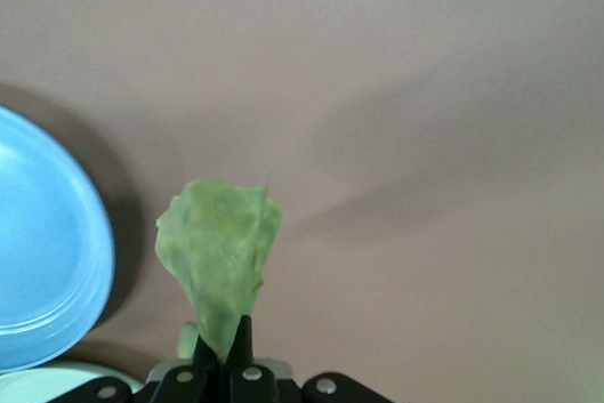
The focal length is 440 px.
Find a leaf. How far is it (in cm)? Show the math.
Position in the image: (218, 248)
Endpoints: (156, 248), (263, 280)
Size in pixels = sqrt((263 - 156)^2 + (280 - 248)^2) = 112 px
Actual size: about 3.8 cm
Distance = focal length * actual size / size in pixels = 440 * 3.8 / 112 = 14.9 cm
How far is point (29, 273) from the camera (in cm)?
30.6
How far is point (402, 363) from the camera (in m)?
0.340
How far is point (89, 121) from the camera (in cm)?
27.7
